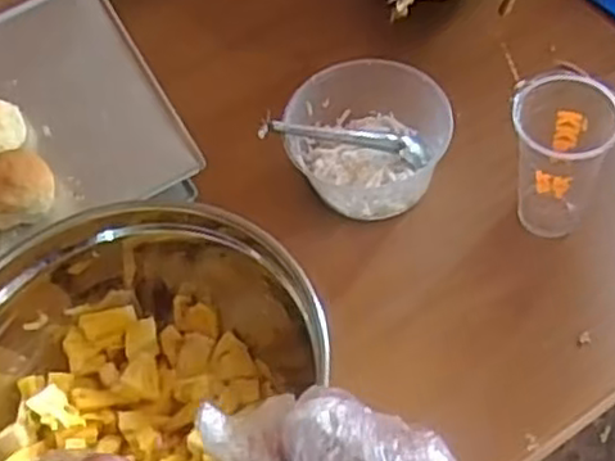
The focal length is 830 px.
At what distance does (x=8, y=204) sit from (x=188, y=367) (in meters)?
0.249

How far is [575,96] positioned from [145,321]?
1.491 ft

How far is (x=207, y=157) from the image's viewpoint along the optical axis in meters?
0.878

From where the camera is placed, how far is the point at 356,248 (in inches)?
33.35

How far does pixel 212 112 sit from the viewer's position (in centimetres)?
88.5

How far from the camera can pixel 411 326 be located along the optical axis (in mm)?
795

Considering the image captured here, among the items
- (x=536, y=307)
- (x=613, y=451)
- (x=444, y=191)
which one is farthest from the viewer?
(x=613, y=451)

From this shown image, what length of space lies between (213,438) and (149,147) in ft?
1.848

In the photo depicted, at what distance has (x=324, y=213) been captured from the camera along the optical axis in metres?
0.866

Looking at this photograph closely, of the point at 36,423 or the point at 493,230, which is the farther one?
the point at 493,230

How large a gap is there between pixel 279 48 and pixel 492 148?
0.298 meters

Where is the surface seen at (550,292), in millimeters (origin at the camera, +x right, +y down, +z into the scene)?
(238, 61, 801)

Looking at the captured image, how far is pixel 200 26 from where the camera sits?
1041 mm

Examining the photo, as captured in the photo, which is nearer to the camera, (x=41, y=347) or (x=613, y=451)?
(x=41, y=347)

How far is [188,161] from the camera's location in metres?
0.865

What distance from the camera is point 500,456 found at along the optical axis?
0.727 metres

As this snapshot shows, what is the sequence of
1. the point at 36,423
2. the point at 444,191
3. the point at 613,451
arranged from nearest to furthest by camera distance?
the point at 36,423
the point at 444,191
the point at 613,451

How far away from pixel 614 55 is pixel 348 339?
0.482 m

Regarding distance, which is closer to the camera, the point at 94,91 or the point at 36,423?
the point at 36,423

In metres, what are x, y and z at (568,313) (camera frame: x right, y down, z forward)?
(0.251, 0.081, 0.786)

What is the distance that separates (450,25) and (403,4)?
7.17 inches

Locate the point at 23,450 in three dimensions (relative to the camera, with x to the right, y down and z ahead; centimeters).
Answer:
(-23.3, 18.1, 69.8)

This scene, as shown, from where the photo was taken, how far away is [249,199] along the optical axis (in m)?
0.871
